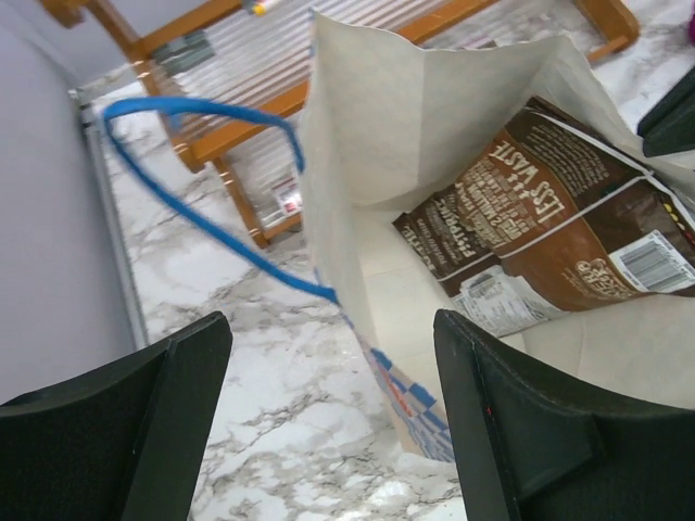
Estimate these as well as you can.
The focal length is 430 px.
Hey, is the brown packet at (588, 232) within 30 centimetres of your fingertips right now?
Yes.
